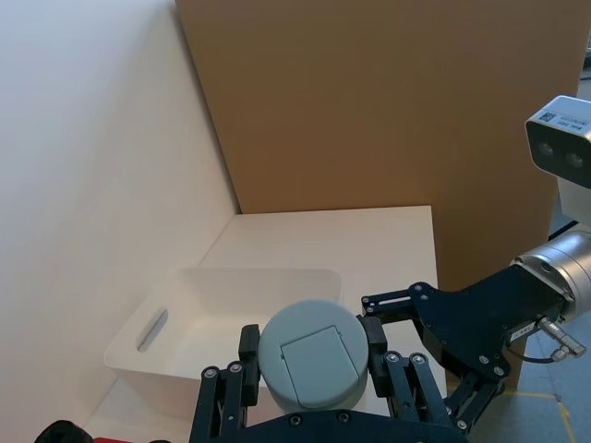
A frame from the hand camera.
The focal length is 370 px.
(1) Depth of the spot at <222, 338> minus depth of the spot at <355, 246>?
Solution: -141 millimeters.
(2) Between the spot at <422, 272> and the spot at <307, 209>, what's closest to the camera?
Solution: The spot at <422, 272>.
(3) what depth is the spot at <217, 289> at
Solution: 602 millimeters.
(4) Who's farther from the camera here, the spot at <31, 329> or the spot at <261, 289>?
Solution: The spot at <261, 289>.
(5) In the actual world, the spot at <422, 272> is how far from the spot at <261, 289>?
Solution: 287 millimeters.
